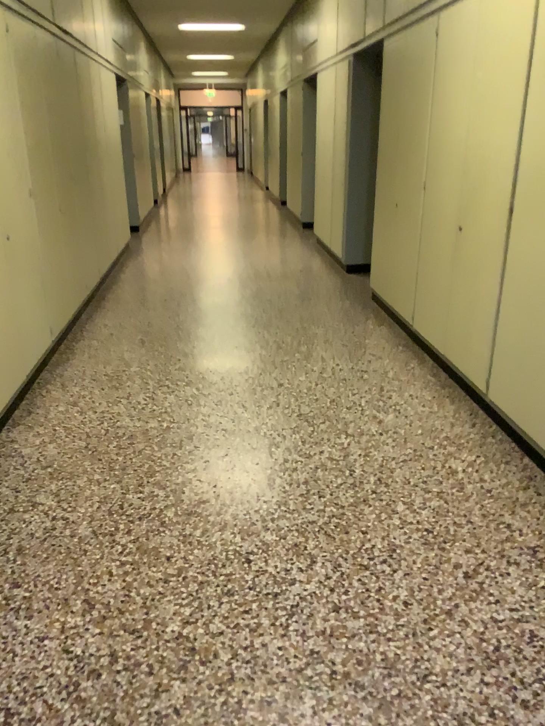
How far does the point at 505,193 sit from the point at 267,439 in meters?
1.69

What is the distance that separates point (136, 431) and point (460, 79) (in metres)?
2.64

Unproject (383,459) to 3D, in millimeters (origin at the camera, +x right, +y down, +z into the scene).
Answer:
(537, 502, 2877)

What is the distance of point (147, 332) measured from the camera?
185 inches

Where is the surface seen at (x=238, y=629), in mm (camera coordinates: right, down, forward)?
(-105, 878, 1914)

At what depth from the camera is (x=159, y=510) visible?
2527 mm

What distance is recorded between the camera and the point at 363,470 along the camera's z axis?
9.14 feet

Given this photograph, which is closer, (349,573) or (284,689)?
(284,689)

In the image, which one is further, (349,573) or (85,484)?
(85,484)

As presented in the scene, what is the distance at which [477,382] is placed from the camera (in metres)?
3.35

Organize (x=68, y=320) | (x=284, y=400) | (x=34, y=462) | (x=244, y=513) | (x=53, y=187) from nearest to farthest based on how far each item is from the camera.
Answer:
(x=244, y=513), (x=34, y=462), (x=284, y=400), (x=53, y=187), (x=68, y=320)

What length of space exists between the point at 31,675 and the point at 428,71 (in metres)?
3.83

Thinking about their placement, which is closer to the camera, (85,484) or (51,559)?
(51,559)

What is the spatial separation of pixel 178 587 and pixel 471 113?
278 centimetres

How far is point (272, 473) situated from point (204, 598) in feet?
2.70

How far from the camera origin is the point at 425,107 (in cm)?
391

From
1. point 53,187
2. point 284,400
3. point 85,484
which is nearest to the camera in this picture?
point 85,484

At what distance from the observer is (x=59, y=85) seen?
4.60 metres

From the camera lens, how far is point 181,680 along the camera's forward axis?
1.74 m

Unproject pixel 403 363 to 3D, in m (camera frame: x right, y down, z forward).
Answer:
(0.89, 0.05, 4.05)

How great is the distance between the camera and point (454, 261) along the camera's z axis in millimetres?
3580

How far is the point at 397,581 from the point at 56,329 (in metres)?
3.10

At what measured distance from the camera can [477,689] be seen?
1706mm
